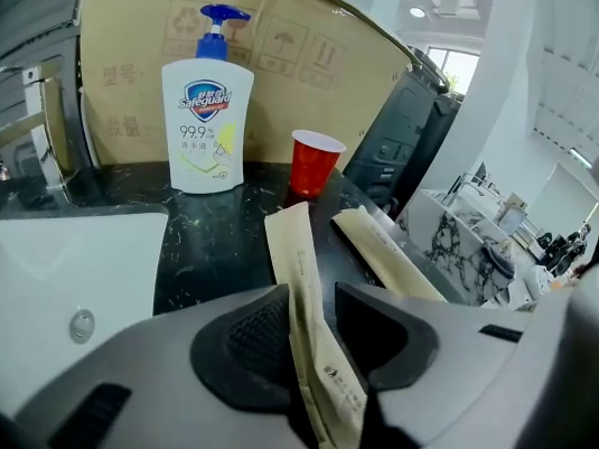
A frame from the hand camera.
length the red cup please
Roughly is fine. Spell it out.
Answer: ninety-five millimetres
Would you mind estimating how wide the red cup is? Roughly is fine. Spell it out.
Answer: fifty-nine millimetres
